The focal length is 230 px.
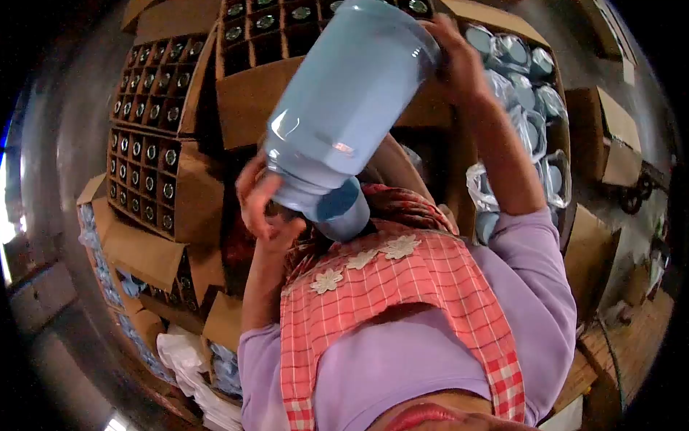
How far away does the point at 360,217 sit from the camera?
0.350 meters

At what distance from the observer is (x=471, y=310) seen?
0.557ft

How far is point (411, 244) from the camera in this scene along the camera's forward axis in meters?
0.242

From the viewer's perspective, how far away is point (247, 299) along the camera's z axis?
325 millimetres

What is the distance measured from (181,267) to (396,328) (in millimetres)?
834

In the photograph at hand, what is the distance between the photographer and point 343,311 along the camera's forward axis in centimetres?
21.2

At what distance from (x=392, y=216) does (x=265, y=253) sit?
0.212 meters

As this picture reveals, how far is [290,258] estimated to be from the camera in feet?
1.359

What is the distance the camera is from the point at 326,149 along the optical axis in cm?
21.2

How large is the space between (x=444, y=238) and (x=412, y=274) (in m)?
0.079

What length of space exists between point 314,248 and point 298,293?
0.142 meters

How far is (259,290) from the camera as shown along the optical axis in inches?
12.52

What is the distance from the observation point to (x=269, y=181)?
0.785ft

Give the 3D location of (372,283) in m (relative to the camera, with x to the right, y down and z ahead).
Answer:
(0.030, 0.072, 0.232)

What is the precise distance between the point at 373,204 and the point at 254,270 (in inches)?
8.72

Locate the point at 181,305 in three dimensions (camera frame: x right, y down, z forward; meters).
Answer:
(-0.694, 0.384, 0.720)

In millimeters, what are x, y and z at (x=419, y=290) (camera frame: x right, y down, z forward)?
(69, 69, 191)
